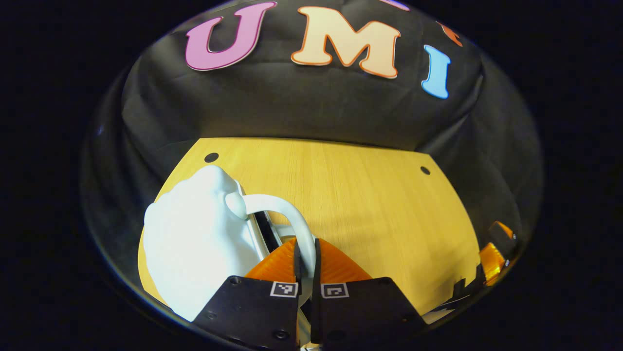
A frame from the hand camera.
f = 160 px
nearer the camera, the spot at (347,202) or the spot at (236,127): the spot at (347,202)
nearer to lens (the spot at (350,235) / the spot at (324,282)): the spot at (324,282)
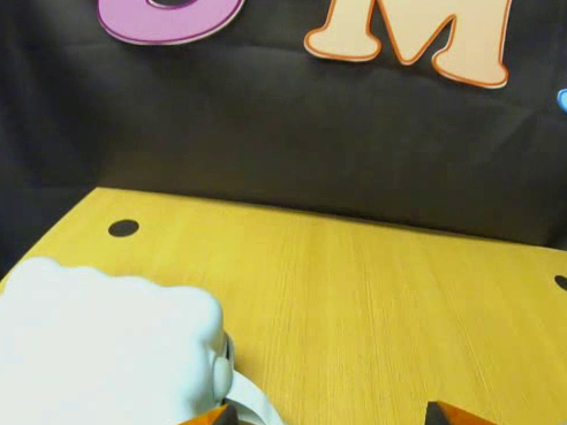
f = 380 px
nearer the camera, the wooden table seen at (394,300) or the spot at (497,267): the wooden table seen at (394,300)
nearer to lens (the spot at (305,12) / the spot at (370,252)): the spot at (305,12)
